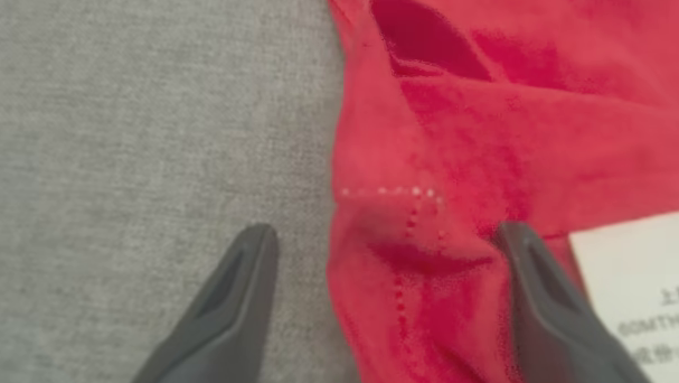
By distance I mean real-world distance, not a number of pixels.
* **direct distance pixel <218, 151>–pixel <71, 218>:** 3 cm.
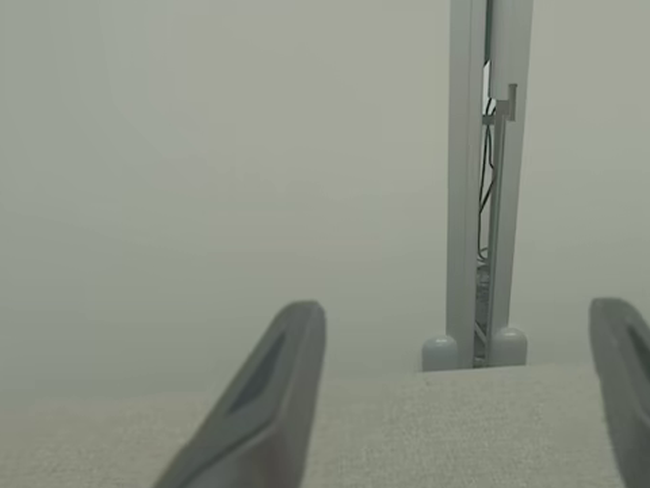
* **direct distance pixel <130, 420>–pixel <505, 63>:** 44 cm.
